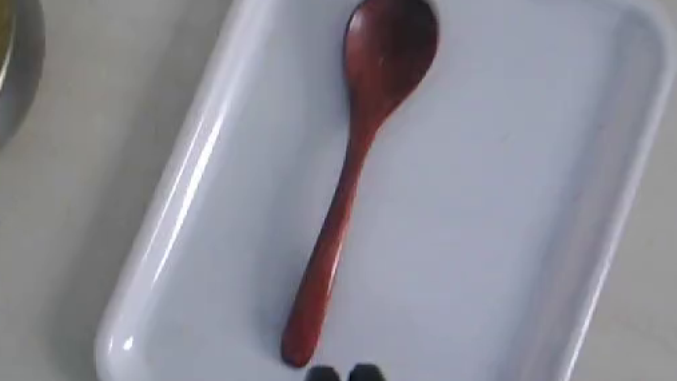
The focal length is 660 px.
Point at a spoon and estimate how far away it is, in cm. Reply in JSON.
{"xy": [394, 30], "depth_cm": 30.0}
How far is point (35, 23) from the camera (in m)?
0.255
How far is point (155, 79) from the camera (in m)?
0.303
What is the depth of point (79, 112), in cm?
29.9
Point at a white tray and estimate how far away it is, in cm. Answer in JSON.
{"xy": [501, 178], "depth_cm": 31.0}
